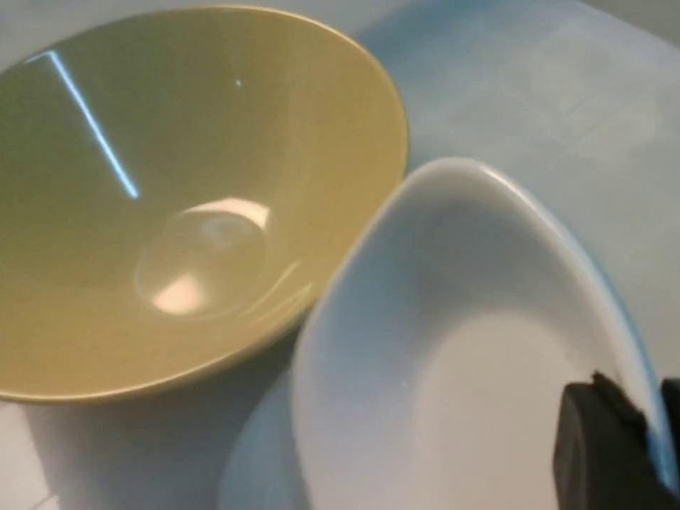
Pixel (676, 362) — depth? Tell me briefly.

From the viewpoint of this photo, pixel (676, 362) is 264mm away.

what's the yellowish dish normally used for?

Holding or serving food

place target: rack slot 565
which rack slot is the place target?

Slot 565

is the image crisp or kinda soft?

Soft, slightly blurry

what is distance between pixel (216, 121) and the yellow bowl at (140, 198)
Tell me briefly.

The estimated distance from the yellow bowl at (140, 198) to pixel (216, 121) is 57mm.

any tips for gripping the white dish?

Grip the rim gently, don't knock its neighbor

